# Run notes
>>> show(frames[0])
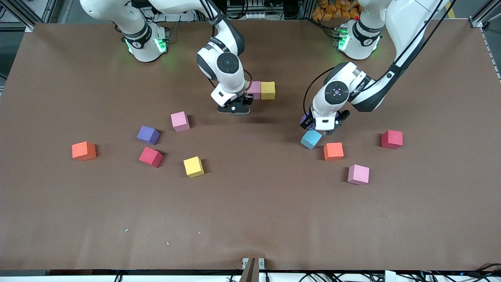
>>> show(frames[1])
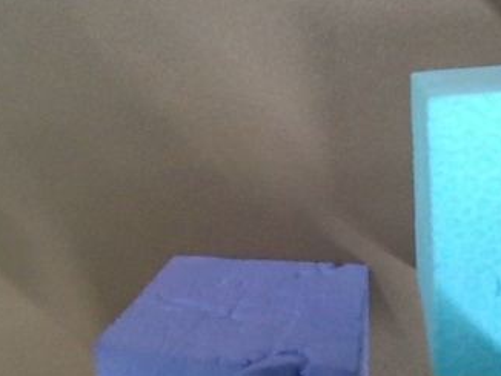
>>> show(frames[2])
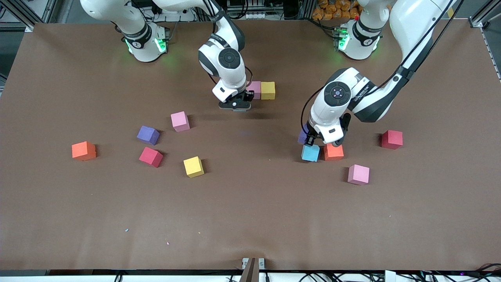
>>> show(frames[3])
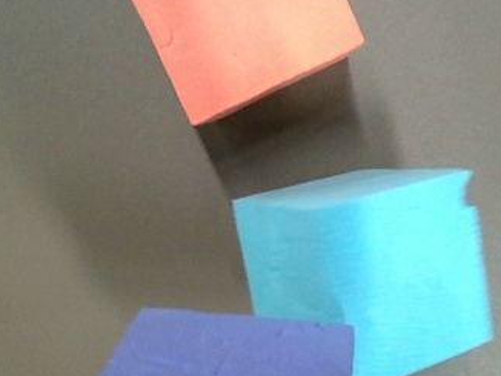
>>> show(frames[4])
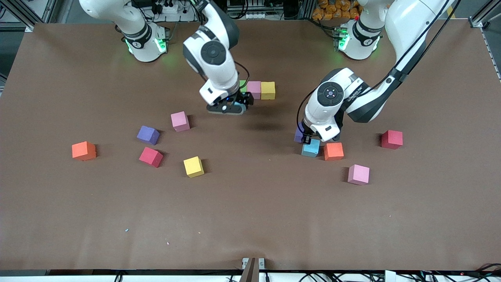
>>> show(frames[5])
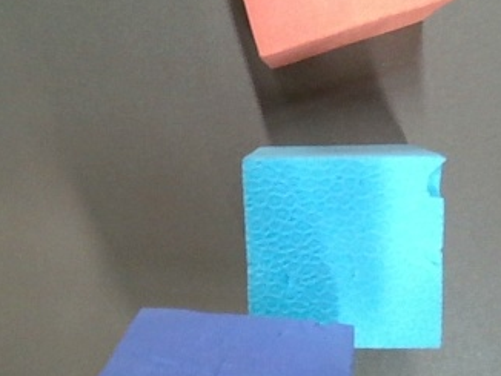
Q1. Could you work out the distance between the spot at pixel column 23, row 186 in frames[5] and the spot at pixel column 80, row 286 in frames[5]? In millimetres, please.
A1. around 47 millimeters

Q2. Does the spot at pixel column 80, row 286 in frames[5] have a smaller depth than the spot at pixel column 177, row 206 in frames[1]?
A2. no

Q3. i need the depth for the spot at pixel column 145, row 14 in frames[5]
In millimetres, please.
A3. around 234 millimeters

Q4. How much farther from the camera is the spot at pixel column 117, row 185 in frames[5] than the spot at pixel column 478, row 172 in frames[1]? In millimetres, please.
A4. 137 millimeters

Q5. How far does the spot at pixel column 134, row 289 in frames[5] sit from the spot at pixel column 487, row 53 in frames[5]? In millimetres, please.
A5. around 168 millimeters

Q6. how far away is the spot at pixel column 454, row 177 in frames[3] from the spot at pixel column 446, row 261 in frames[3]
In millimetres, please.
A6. around 26 millimeters

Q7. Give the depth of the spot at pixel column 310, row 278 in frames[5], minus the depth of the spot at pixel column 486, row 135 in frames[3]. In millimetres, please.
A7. -60 millimeters

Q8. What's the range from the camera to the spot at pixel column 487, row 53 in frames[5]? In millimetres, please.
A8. around 223 millimeters

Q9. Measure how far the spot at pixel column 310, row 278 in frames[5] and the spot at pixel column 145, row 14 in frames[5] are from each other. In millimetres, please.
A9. around 124 millimeters

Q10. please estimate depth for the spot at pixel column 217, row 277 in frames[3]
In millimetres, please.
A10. around 253 millimeters

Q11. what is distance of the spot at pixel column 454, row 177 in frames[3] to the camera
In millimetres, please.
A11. around 177 millimeters

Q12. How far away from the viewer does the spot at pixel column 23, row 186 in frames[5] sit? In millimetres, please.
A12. around 247 millimeters

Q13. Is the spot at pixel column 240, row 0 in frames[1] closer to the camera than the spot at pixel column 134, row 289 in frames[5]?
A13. yes

